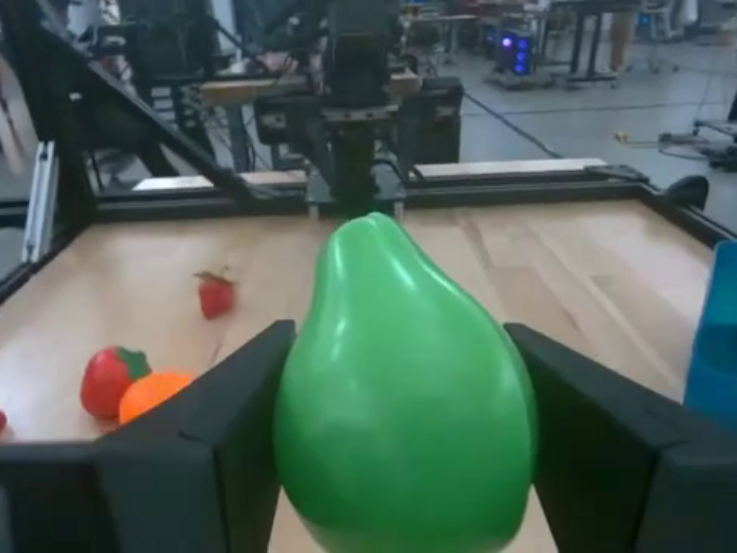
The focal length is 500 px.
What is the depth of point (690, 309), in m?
0.419
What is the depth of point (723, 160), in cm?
334.7
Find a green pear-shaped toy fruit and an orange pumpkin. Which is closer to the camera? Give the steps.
Green pear-shaped toy fruit: pixel (404, 424), depth ~ 7.3 cm
Orange pumpkin: pixel (152, 389), depth ~ 30.6 cm
Compare the depths: 7.3 < 30.6
Closer to the camera: green pear-shaped toy fruit
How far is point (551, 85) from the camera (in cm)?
489.3
